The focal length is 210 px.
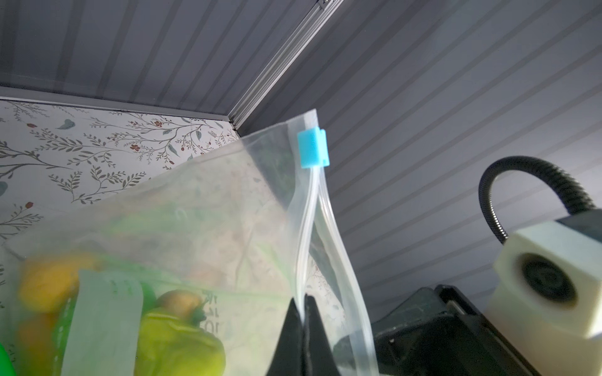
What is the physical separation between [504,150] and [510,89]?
4.61 inches

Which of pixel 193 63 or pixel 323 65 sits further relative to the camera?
pixel 323 65

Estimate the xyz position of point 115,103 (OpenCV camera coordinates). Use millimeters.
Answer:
(-377, -161, 427)

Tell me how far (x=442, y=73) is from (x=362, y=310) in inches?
21.93

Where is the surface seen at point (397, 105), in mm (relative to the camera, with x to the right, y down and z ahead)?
(243, -195, 532)

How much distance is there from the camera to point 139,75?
1.439 ft

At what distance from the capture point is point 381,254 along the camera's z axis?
62.0 cm

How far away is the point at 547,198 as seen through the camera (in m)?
0.445

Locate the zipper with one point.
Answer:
(306,234)

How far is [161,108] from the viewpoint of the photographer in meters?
0.536

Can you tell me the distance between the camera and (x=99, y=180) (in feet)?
1.113

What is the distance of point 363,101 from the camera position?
56.5 cm

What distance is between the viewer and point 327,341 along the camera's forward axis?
68mm

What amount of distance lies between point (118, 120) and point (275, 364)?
52.6cm

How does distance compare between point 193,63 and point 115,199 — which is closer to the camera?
point 115,199

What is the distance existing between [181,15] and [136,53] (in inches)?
4.23

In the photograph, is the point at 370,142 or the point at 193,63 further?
the point at 370,142

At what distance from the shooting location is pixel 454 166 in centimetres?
50.4
